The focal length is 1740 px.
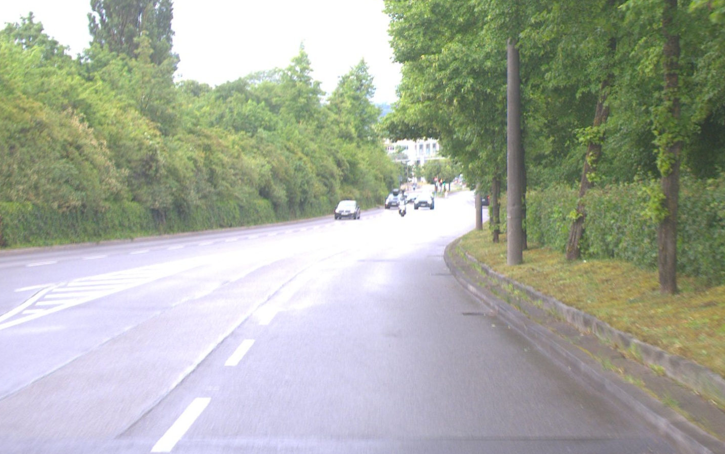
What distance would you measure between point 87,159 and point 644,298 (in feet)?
160

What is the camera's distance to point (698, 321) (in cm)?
1693

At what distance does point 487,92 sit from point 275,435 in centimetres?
2630

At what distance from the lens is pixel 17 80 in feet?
210

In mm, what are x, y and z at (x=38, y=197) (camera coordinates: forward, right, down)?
(59453, -11003, -1002)

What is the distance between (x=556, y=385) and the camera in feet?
50.9

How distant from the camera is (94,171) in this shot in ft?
220

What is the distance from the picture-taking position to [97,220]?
65609mm

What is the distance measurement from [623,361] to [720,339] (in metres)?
1.05

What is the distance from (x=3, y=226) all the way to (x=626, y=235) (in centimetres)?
3189

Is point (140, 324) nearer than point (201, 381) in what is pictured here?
No

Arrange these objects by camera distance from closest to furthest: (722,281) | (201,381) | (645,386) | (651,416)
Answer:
1. (651,416)
2. (645,386)
3. (201,381)
4. (722,281)

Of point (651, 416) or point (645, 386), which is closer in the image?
point (651, 416)

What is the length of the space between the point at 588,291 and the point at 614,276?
2.29 metres

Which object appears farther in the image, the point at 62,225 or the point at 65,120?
the point at 65,120

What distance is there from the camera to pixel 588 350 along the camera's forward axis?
690 inches

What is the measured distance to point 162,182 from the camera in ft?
260

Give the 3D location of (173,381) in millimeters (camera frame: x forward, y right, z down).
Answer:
(15746, -1710, 1388)

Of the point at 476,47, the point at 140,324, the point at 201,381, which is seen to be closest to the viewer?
the point at 201,381

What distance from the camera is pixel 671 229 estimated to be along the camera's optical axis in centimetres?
2359

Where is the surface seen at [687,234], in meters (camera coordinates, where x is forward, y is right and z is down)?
(20.44, 3.82, 0.09)

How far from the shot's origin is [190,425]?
12.8m

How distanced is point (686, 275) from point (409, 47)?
1908 cm
